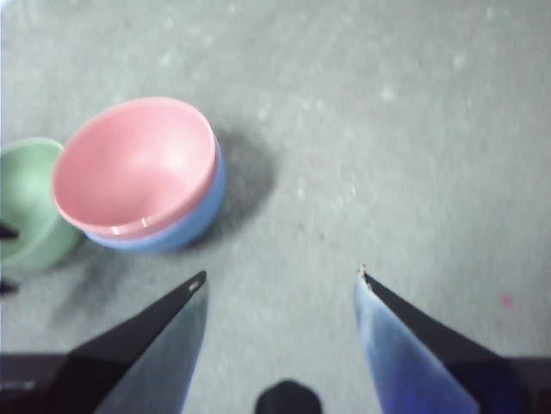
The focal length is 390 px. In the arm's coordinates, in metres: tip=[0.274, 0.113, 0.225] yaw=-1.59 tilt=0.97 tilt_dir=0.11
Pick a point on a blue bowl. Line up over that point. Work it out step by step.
Blue bowl: at (182, 232)
Going straight down, the gripper lands at: (328, 386)
Offset right in the image ≈ -0.108 m
Offset up in the image ≈ 0.108 m
Image right, in the arm's axes = (cos(yaw), sin(yaw)) = (cos(-1.59), sin(-1.59)) = (-0.019, -1.000)
Image up, in the arm's axes = (-sin(yaw), cos(yaw)) = (1.000, -0.019)
Move = offset right * image right + offset up * image up = -0.108 * (-0.019, -1.000) + 0.108 * (1.000, -0.019) = (0.110, 0.106) m
Target = tip + move = (0.274, 0.113) + (0.110, 0.106) = (0.384, 0.219) m
Distance to move = sqrt(0.110^2 + 0.106^2) = 0.153 m
Lined up before the move (within 0.02 m)? 0.153 >= 0.02, so no
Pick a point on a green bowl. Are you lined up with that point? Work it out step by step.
Green bowl: at (46, 237)
Going straight down, the gripper lands at: (328, 386)
Offset right in the image ≈ -0.250 m
Offset up in the image ≈ 0.125 m
Image right, in the arm's axes = (cos(yaw), sin(yaw)) = (cos(-1.59), sin(-1.59)) = (-0.019, -1.000)
Image up, in the arm's axes = (-sin(yaw), cos(yaw)) = (1.000, -0.019)
Move = offset right * image right + offset up * image up = -0.250 * (-0.019, -1.000) + 0.125 * (1.000, -0.019) = (0.130, 0.248) m
Target = tip + move = (0.274, 0.113) + (0.130, 0.248) = (0.404, 0.361) m
Distance to move = sqrt(0.130^2 + 0.248^2) = 0.280 m
Lined up (within 0.02 m)? 0.280 >= 0.02, so no
